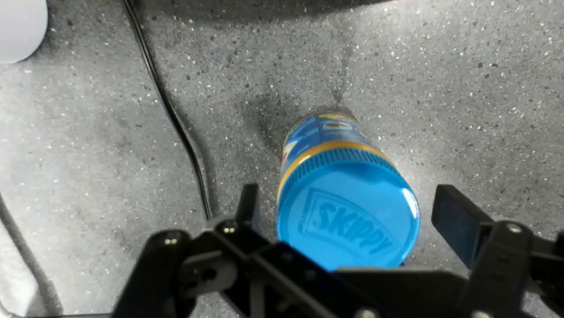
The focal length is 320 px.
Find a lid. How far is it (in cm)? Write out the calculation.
Position in the image: (349, 208)
Edge pixels: (278, 212), (417, 205)
Span in pixels = sqrt((417 - 278)^2 + (212 - 205)^2) = 139 px
Real span: about 7.1 cm
Distance = focal length * real span / span in pixels = 320 * 7.1 / 139 = 16.3 cm
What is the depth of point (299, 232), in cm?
17.0
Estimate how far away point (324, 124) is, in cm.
21.8
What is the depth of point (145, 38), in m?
0.261
